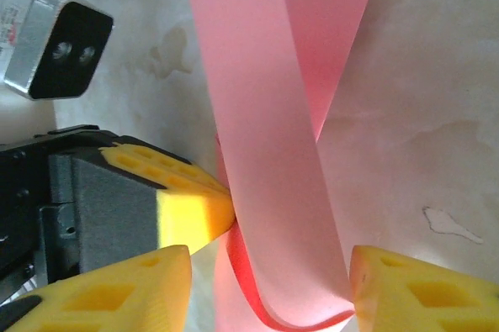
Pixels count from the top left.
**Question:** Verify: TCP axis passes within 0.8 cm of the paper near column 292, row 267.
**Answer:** no

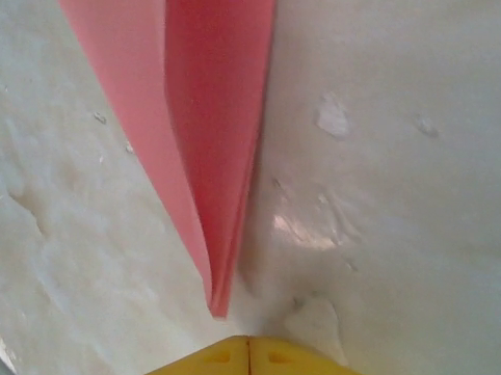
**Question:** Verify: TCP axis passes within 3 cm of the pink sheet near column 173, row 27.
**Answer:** no

